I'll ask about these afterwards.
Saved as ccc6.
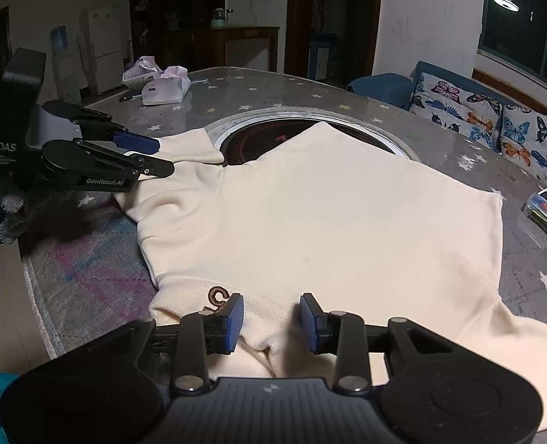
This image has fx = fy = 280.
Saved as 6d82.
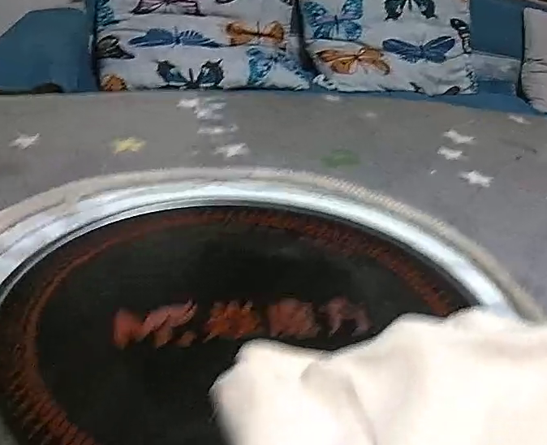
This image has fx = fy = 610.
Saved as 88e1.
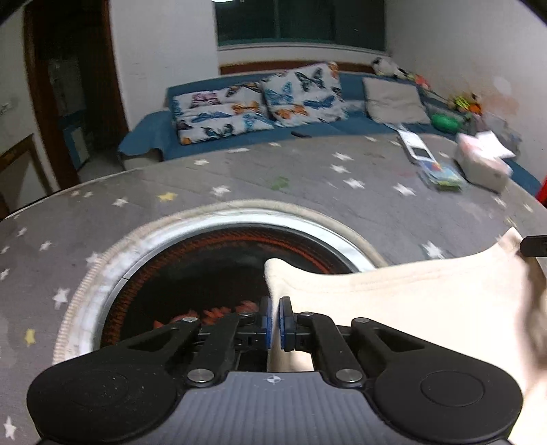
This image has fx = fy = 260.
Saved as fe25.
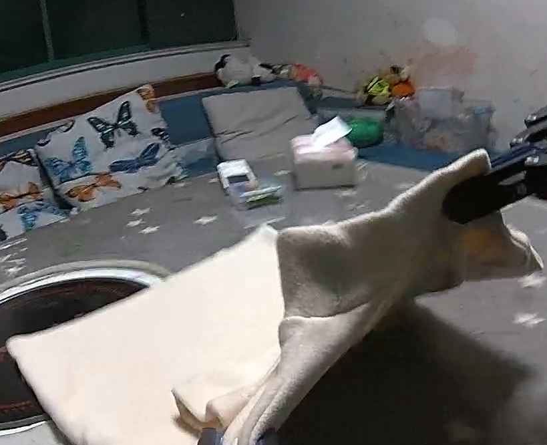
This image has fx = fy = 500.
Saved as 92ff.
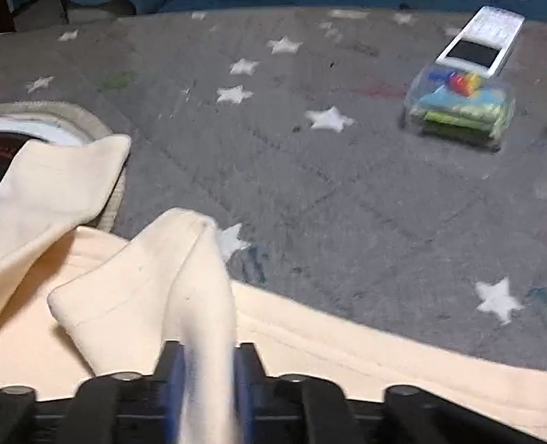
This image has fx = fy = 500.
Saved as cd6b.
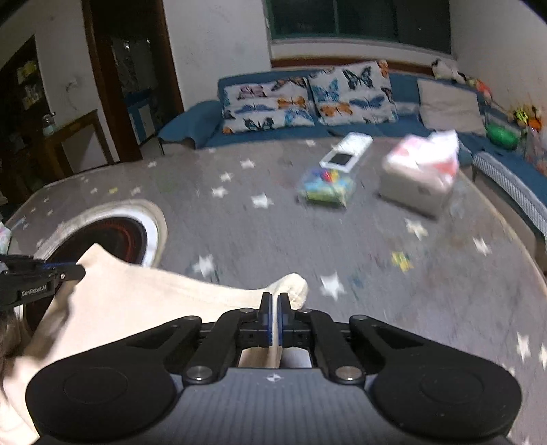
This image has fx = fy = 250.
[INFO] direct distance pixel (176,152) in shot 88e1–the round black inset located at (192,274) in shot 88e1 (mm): 1272
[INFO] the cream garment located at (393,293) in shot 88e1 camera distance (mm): 182
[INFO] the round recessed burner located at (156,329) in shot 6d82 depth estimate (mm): 250
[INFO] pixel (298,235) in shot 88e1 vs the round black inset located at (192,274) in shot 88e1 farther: pixel (298,235) in shot 88e1
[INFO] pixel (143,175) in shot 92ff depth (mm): 277
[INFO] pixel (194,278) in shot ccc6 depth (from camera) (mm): 169
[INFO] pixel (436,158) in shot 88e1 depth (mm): 398
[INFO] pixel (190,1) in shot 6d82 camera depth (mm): 1771
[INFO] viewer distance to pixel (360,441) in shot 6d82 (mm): 172
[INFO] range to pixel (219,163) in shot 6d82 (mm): 401
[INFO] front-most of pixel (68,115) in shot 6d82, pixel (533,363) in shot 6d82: pixel (533,363) in shot 6d82
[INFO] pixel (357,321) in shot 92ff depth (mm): 198
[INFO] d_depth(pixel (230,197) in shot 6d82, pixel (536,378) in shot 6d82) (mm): 162
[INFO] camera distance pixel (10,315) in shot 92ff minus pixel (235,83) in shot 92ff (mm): -158
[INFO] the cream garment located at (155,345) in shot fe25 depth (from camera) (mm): 334
